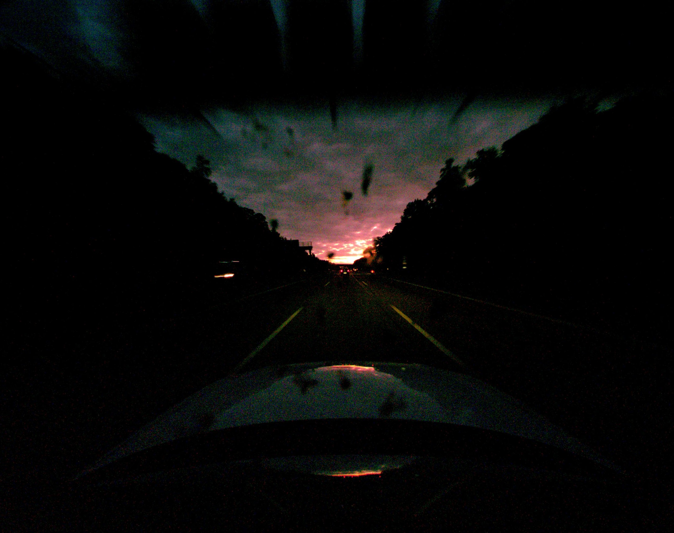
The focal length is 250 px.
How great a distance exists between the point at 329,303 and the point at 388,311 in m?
2.90

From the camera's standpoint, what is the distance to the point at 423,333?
220 inches

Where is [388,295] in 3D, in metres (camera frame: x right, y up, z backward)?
(2.35, -1.52, -12.62)

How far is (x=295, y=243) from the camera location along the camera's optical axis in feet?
185

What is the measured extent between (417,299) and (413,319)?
425cm

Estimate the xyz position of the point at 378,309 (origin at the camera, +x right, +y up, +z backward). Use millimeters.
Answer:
(1281, -1534, -8788)

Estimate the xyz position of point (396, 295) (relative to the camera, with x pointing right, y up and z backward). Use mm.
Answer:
(2743, -1523, -12699)

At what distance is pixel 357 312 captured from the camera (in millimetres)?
8213

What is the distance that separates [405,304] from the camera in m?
9.64

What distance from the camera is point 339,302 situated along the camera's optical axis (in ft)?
35.7

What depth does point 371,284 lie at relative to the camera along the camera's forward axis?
850 inches

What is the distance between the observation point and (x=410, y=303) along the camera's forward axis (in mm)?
10059

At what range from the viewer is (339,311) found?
8.41m

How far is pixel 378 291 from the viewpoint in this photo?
1532 centimetres
